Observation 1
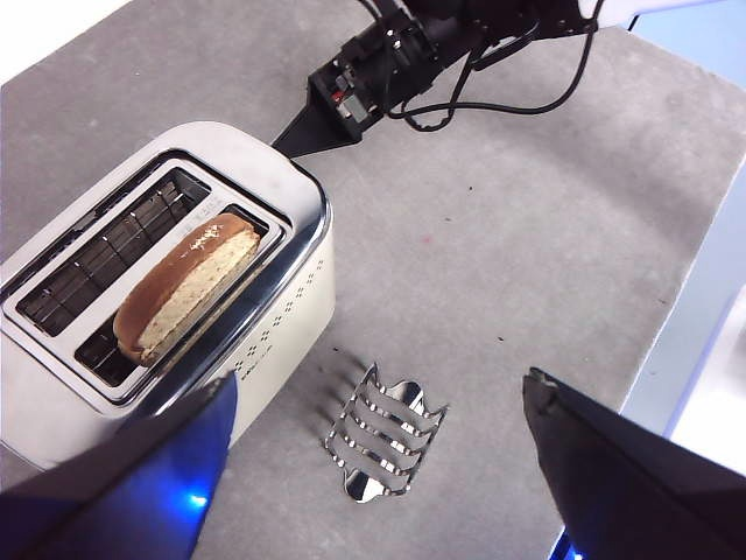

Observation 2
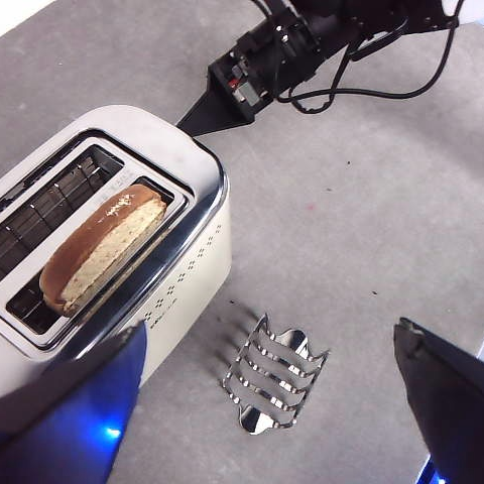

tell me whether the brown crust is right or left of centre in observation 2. left
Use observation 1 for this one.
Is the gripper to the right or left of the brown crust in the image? right
